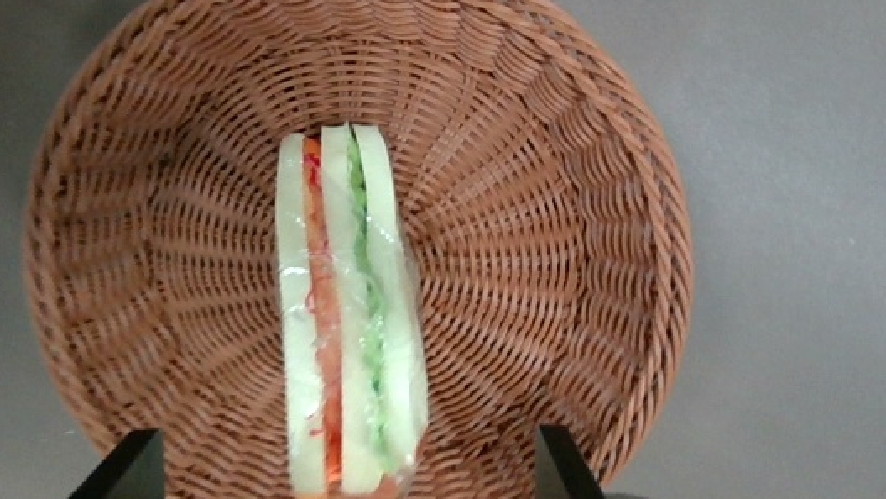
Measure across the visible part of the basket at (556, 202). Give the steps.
Actual size ≈ 28.8 cm
Edges: (26, 253), (690, 253)
Size in pixels = 690 - 26 = 664 px
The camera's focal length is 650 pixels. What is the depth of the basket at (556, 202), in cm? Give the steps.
Depth = focal length × actual size / size in pixels = 650 × 28.8 / 664 = 28.2 cm
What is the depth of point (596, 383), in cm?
30.5
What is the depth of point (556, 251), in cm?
31.8
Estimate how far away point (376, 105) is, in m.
0.306
